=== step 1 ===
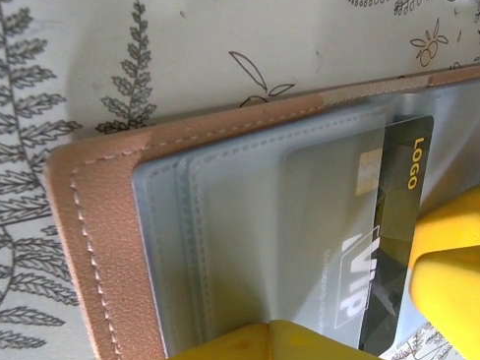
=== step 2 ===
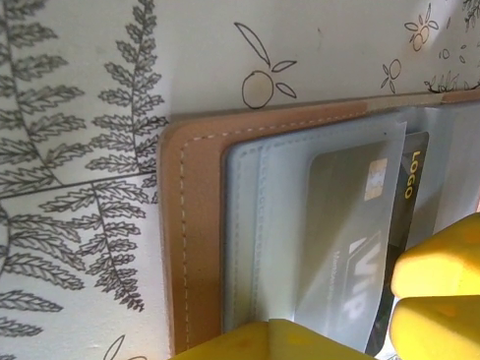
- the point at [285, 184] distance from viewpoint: 8cm
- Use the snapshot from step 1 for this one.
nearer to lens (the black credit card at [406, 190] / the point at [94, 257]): The point at [94, 257]
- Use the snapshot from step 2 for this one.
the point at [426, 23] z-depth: 11cm
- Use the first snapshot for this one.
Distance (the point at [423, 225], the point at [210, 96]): 9cm
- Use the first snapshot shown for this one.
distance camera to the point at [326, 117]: 9cm
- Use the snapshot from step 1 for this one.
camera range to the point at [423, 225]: 12cm
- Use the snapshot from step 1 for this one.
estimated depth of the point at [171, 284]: 7cm
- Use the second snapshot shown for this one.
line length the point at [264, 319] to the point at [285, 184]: 3cm
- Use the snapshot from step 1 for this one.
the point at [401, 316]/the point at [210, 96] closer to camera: The point at [210, 96]
